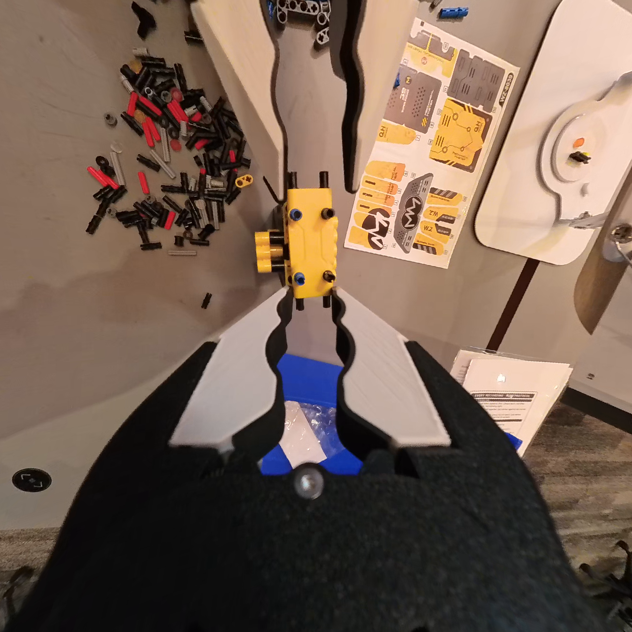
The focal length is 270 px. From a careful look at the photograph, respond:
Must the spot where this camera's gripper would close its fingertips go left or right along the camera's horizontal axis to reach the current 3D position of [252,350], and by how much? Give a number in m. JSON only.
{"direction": "left", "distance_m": 0.022}

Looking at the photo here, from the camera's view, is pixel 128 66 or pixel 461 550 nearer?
pixel 461 550

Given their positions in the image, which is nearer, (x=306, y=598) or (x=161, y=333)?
(x=306, y=598)

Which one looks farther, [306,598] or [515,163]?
[515,163]

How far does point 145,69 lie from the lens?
0.636 feet

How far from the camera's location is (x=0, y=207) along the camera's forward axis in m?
0.21

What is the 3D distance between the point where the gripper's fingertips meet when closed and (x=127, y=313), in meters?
0.21

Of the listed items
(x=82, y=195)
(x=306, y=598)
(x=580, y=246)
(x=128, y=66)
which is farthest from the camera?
(x=580, y=246)

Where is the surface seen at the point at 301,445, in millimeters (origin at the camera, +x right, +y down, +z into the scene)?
(-19, 167, 341)

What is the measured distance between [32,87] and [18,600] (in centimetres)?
211.1

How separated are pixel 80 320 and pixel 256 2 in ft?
0.92

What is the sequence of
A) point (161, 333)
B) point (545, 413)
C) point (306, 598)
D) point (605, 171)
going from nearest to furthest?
point (306, 598)
point (161, 333)
point (605, 171)
point (545, 413)

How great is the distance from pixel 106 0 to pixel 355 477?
0.32 metres

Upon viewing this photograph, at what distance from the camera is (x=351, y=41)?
0.311 ft

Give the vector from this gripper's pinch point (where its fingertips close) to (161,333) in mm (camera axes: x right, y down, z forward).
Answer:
(-155, 32, 114)

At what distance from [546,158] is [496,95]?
0.09 meters

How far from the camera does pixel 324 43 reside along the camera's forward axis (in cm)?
20.9

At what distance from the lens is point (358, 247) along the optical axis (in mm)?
278

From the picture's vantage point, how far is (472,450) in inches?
2.44

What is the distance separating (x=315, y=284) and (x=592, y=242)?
0.40 metres

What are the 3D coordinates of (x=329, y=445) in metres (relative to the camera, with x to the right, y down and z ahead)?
(0.017, 0.170, 0.350)

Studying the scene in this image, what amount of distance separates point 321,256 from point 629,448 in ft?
9.80

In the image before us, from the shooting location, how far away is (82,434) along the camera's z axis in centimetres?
28.5

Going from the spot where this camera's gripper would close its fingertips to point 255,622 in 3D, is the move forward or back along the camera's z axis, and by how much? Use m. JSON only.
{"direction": "back", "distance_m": 0.116}

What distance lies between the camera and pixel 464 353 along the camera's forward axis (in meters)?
0.36

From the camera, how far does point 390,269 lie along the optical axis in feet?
0.96

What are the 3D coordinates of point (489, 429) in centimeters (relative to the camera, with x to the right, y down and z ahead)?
(4.4, 2.9, 6.7)
